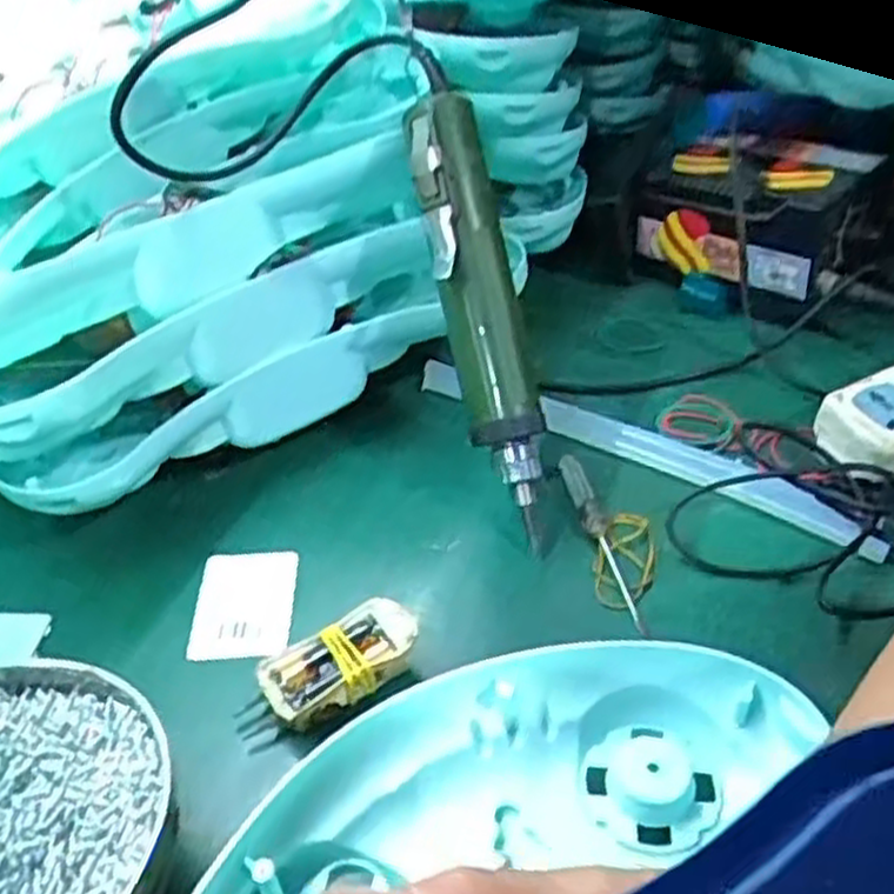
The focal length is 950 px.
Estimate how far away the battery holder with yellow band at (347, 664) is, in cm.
45.8
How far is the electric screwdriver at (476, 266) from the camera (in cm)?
50.5
